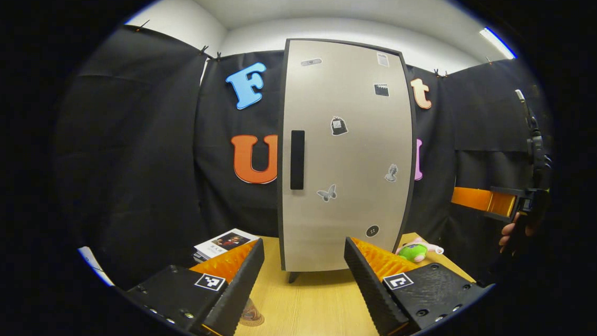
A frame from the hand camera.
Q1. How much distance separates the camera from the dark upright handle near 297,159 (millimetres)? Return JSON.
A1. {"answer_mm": 383}

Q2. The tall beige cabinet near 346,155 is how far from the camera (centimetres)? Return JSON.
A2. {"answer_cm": 37.5}

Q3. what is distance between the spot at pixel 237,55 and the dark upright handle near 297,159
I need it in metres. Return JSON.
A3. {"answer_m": 1.012}

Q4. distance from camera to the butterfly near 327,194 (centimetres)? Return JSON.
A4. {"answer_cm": 38.8}

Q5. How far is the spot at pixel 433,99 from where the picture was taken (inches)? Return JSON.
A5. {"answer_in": 30.2}

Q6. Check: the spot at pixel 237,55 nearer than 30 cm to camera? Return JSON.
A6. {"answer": false}

